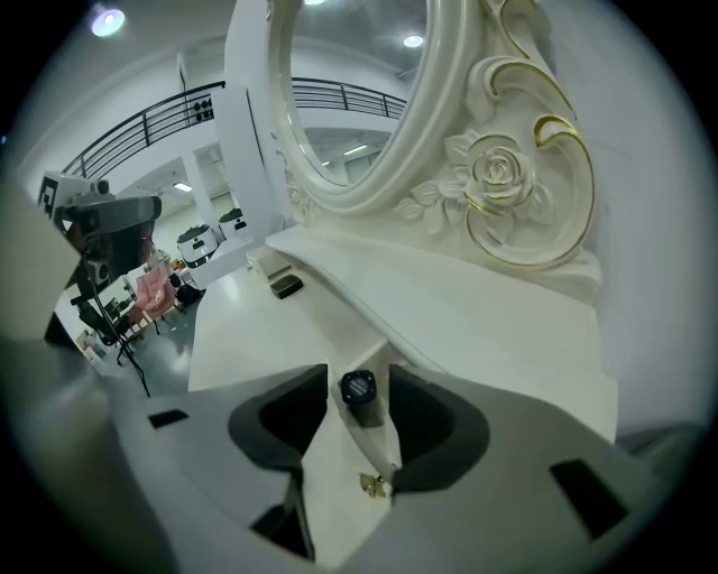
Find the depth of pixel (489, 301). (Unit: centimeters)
Estimated at 13.3 centimeters.
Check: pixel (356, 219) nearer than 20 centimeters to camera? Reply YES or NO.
NO
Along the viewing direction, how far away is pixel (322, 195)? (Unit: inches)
13.1 inches, roughly.
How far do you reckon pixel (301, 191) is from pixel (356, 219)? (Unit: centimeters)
Straight line: 23.7 centimeters.
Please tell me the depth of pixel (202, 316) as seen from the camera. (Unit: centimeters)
It's about 35.1 centimeters away.
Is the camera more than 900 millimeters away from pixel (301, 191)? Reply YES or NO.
NO
